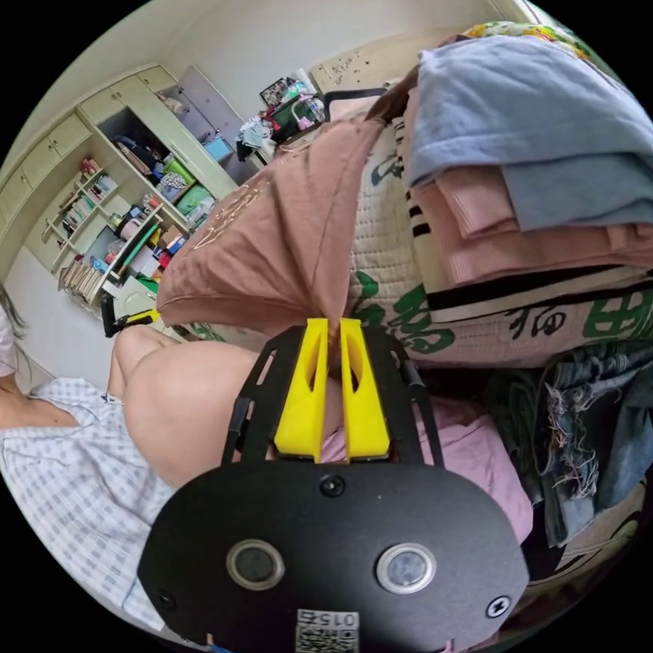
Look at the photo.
[request] How long would a straight line from the surface at column 459, row 232 to the surface at column 366, row 291 be? Roughly is fine.
[reply] ~96 mm
[request] How long would a straight line from the surface at column 522, row 274 to the surface at column 418, row 276 be? Roughly is fine.
[reply] ~82 mm
[request] How long would a straight line from the surface at column 509, row 384 to the surface at column 215, row 188 be? Roughly is fine.
[reply] ~2810 mm
[request] distance from camera to the surface at column 522, row 274? Roughly is fine.
[reply] Estimated at 106 mm.
[request] how about the surface at column 509, row 384, is it farther than 500 mm from the camera
[reply] No.
[request] Check: the surface at column 459, row 232 nearer than 60 mm to camera?
[reply] No.
[request] From this vantage point, how far off is the surface at column 366, row 291? Roughly is fine.
[reply] The surface at column 366, row 291 sits about 189 mm away.
[request] camera distance: the surface at column 418, row 276 less than the surface at column 204, row 206?
[reply] Yes.
